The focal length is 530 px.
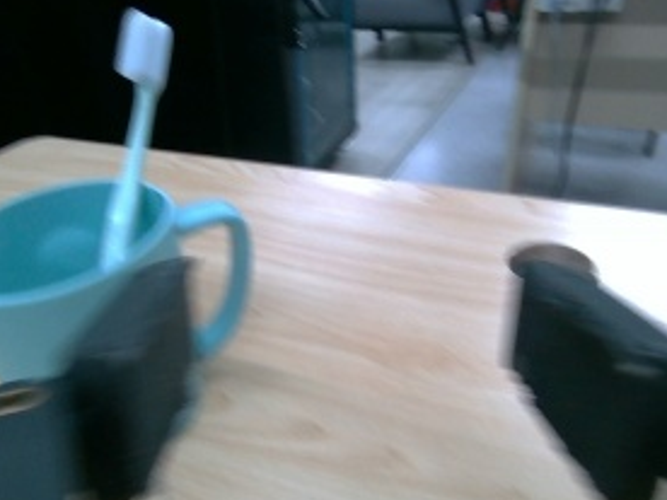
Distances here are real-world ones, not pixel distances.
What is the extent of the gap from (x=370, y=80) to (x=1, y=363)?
9.775 feet

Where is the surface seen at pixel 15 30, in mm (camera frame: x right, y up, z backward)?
(-677, 469, -1096)

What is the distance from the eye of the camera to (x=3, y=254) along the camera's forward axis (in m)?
0.209

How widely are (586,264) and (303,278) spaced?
0.171m

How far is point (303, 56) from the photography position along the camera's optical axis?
4.998 ft

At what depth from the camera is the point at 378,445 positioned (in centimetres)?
22.3

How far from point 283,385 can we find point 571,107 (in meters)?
1.311

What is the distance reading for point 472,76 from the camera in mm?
2929

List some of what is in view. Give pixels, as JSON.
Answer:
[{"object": "toothbrush", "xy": [134, 131]}]

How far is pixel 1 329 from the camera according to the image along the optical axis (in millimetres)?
165

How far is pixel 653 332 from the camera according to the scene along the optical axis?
0.070m

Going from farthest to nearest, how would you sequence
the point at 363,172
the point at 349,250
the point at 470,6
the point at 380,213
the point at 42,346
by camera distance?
1. the point at 470,6
2. the point at 363,172
3. the point at 380,213
4. the point at 349,250
5. the point at 42,346

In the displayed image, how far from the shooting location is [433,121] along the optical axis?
7.814 feet

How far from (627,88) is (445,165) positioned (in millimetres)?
801

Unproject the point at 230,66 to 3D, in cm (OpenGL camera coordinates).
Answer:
(-27.0, 48.0, -137.4)

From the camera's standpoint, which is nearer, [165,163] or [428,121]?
[165,163]

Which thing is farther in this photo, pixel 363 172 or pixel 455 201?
pixel 363 172

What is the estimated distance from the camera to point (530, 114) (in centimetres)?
139.9
